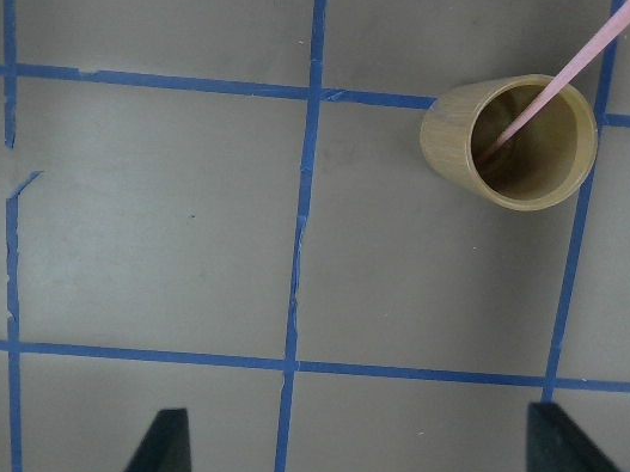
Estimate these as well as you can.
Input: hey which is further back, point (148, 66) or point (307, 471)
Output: Point (307, 471)
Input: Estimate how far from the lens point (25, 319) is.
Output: 0.489 metres
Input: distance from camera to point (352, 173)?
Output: 0.464 metres
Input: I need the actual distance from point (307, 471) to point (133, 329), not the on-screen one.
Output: 0.210 metres
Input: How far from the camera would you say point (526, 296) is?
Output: 0.493 metres
